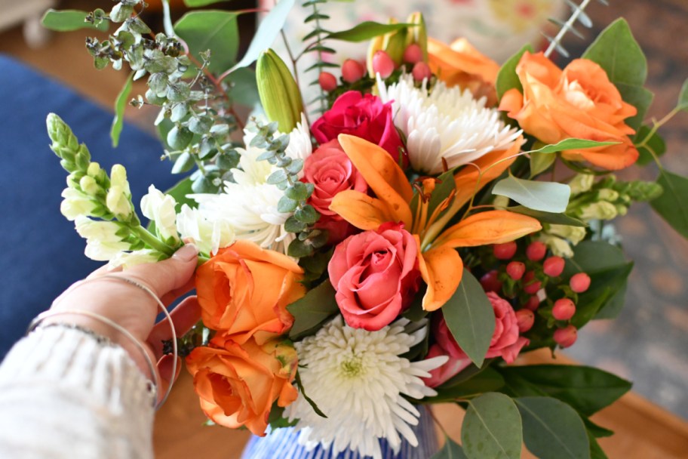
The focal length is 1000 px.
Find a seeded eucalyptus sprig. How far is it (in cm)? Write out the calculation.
Location: (290, 189)
Endpoints: (256, 120), (313, 251)
Apparent span = √((313 - 256)² + (251 - 120)²) = 143 px
Actual span ≈ 8.6 cm
Distance from the camera = focal length · actual span / apparent span = 1000 · 8.6 / 143 = 60.1 cm
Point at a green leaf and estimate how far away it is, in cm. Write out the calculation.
Location: (572, 384)
Endpoints: (501, 369), (626, 392)
Apparent span = √((626 - 501)² + (392 - 369)²) = 127 px
Actual span ≈ 9.4 cm
Distance from the camera = focal length · actual span / apparent span = 1000 · 9.4 / 127 = 74.0 cm
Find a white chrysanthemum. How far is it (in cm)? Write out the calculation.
Location: (444, 124)
Endpoints: (381, 97), (509, 146)
Apparent span = √((509 - 381)² + (146 - 97)²) = 137 px
Actual span ≈ 8.9 cm
Distance from the camera = focal length · actual span / apparent span = 1000 · 8.9 / 137 = 65.0 cm
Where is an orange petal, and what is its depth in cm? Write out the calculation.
Location: (488, 229)
Endpoints: (435, 241), (539, 222)
Apparent span = √((539 - 435)² + (241 - 222)²) = 106 px
Actual span ≈ 6.6 cm
Distance from the camera = focal length · actual span / apparent span = 1000 · 6.6 / 106 = 62.3 cm
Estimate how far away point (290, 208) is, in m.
0.60
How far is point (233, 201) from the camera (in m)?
0.62
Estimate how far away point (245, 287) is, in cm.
59.1
